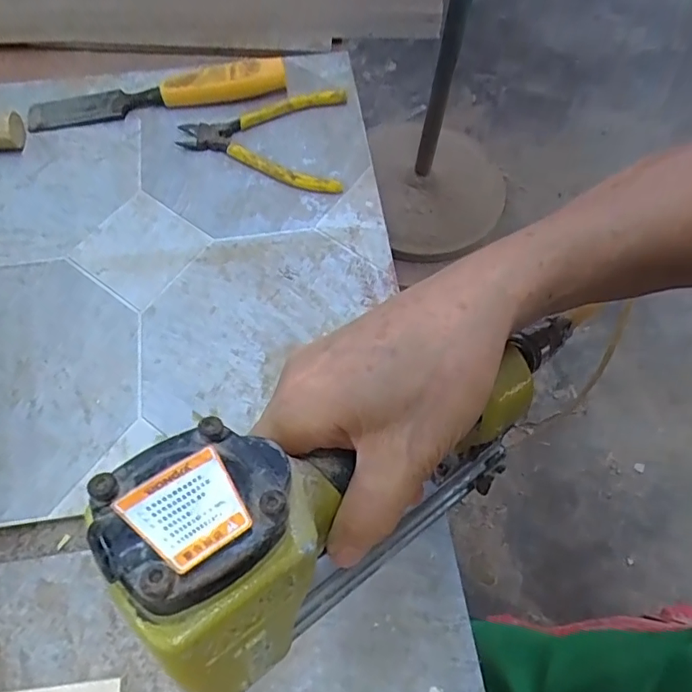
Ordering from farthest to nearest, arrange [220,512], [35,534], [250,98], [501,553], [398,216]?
[398,216]
[501,553]
[250,98]
[35,534]
[220,512]

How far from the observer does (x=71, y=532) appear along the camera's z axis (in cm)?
35.1

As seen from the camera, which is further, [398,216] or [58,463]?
[398,216]

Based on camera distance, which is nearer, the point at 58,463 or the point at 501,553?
the point at 58,463

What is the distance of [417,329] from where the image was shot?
18.9 centimetres

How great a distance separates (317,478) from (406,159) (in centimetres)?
111.1

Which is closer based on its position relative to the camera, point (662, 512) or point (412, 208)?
point (662, 512)

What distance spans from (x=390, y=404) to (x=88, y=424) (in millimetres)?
269

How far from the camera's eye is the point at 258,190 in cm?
44.9

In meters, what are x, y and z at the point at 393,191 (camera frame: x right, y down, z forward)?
(0.103, -0.334, 1.144)

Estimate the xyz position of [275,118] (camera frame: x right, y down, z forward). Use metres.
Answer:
(-0.062, -0.201, 0.468)

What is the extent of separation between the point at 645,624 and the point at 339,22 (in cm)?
95.7

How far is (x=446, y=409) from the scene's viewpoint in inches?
7.42

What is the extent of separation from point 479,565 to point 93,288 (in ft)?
2.719

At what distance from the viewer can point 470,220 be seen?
1.191m

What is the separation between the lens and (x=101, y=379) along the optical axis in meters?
0.380

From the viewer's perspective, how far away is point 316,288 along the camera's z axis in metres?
0.411

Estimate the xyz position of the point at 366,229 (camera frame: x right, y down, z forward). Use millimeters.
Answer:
(16, -95, 431)

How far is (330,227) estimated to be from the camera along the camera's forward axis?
17.01 inches

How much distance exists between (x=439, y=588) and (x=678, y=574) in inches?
34.17

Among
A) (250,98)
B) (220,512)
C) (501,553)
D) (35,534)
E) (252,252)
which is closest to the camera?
(220,512)

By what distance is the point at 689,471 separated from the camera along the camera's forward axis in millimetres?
1030

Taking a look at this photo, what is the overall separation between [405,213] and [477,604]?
79.5 centimetres
